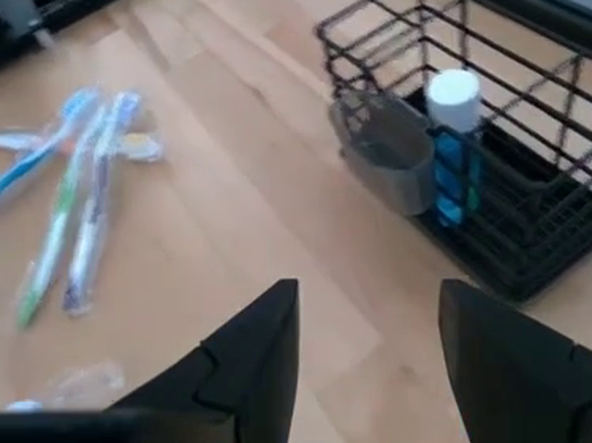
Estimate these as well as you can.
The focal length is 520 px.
[request] Quick one: depth of the white cap at (453, 86)? Give it in cm.
[reply] 22.3
[request] how wide would u say the white cap at (453, 86) is
Give it in cm.
[reply] 2.1
